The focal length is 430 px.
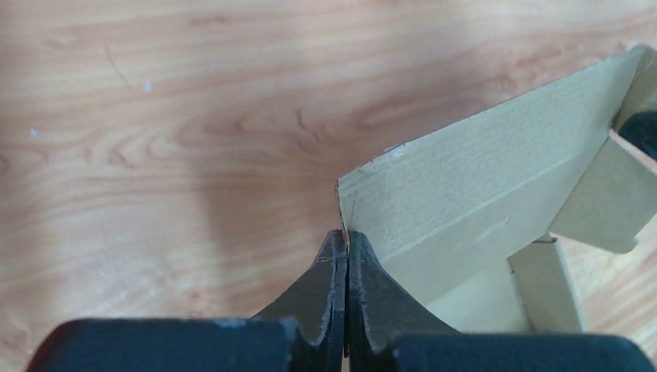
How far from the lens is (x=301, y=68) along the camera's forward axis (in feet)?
0.947

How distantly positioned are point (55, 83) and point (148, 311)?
0.139m

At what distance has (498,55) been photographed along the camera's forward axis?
341 mm

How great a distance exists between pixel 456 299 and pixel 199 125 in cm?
21.6

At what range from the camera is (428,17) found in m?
0.321

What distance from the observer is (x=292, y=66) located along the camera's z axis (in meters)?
0.287

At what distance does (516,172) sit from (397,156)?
0.081m

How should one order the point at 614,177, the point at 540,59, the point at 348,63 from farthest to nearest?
the point at 540,59 > the point at 348,63 > the point at 614,177

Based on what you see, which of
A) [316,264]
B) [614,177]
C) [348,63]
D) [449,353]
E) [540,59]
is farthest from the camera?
[540,59]

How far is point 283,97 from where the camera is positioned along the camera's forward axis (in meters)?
0.284

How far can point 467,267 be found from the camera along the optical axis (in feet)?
0.762

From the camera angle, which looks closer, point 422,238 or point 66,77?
point 422,238

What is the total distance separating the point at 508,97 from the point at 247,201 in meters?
0.226

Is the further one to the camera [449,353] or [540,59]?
[540,59]

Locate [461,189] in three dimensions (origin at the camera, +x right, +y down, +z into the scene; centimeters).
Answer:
(5.6, 0.2, 17.5)

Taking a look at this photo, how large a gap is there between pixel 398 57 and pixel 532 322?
235 millimetres

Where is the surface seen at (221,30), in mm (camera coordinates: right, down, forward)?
(-67, -98, 273)

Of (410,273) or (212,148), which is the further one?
(212,148)

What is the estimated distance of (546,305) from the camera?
317mm

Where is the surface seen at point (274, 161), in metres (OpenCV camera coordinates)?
(-0.035, -0.016, 0.280)

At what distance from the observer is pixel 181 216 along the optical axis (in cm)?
26.2

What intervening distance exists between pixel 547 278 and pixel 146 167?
28.6 centimetres

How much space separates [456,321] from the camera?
0.308m
